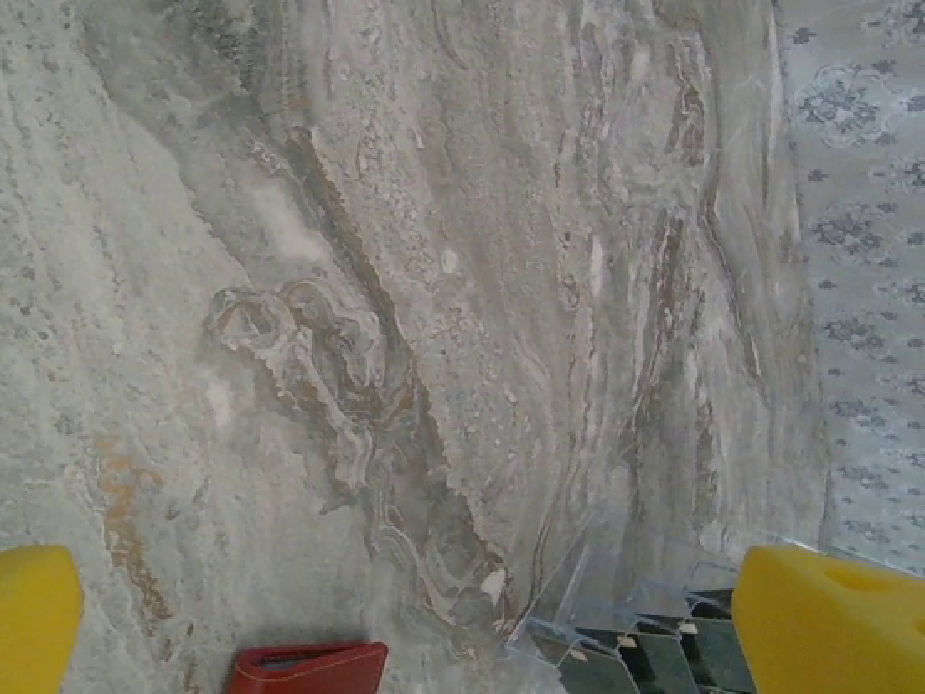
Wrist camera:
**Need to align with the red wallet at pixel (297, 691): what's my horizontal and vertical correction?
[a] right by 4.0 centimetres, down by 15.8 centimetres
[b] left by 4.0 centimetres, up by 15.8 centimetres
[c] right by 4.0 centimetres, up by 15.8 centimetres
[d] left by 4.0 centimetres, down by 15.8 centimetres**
[d]

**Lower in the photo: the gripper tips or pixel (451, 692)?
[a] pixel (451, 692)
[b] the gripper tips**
[a]

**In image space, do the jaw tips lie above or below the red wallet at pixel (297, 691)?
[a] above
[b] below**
[a]

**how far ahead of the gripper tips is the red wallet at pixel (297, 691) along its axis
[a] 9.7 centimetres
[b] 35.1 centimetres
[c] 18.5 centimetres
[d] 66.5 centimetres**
[a]

